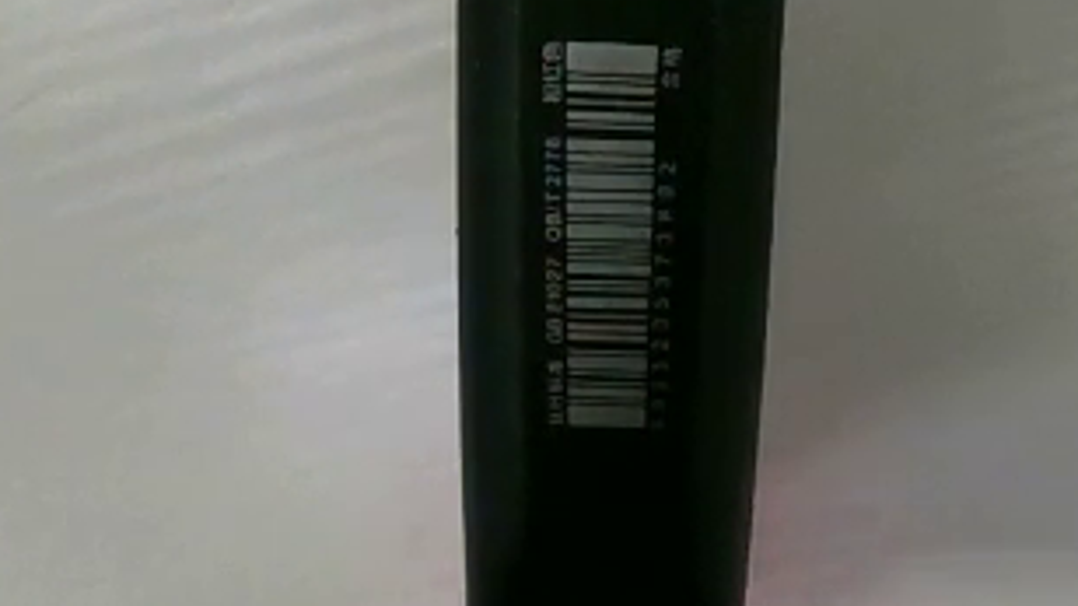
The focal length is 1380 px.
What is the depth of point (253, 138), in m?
0.141
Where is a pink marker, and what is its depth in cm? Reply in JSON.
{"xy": [621, 40], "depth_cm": 10.0}
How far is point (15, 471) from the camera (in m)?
0.174
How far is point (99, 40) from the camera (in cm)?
13.6
